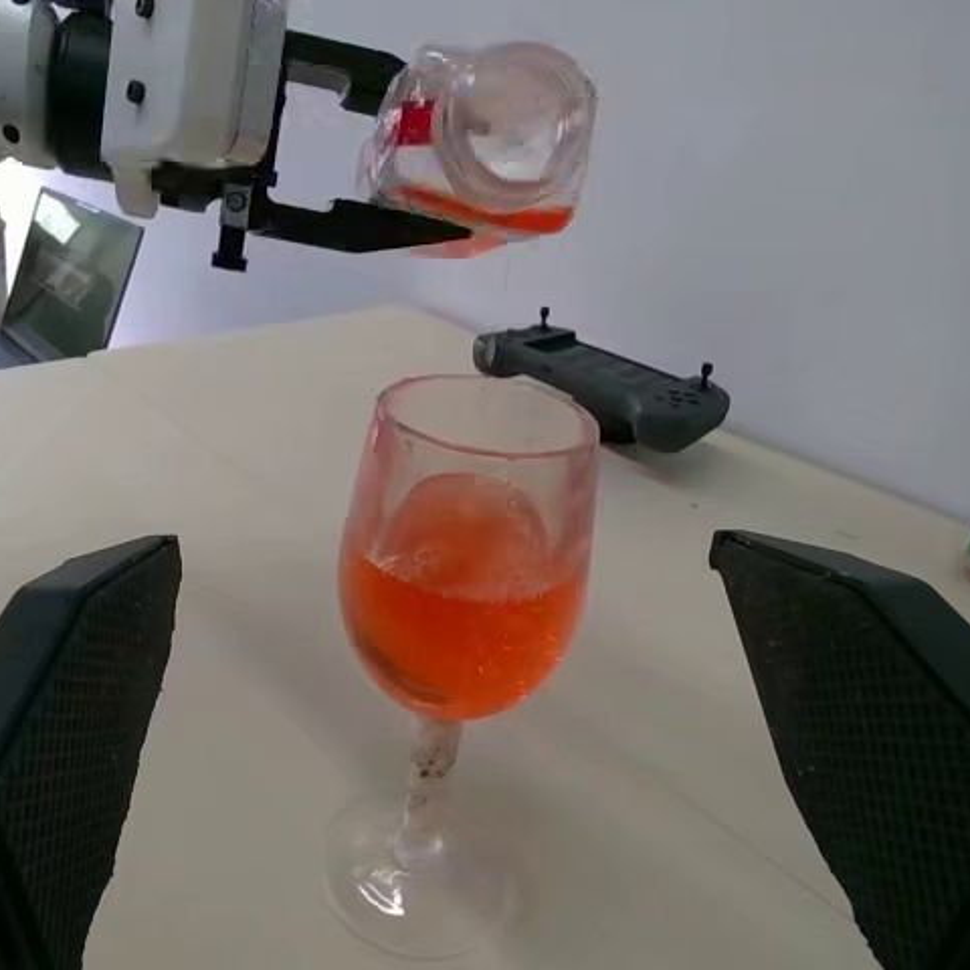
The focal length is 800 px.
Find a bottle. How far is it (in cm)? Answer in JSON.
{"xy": [481, 142], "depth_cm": 23.6}
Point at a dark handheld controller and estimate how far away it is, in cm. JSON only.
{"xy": [601, 384], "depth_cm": 61.3}
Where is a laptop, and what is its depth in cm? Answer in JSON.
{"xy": [75, 253], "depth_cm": 106.2}
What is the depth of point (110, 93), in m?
0.211
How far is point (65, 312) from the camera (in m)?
1.049
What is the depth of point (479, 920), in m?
0.267
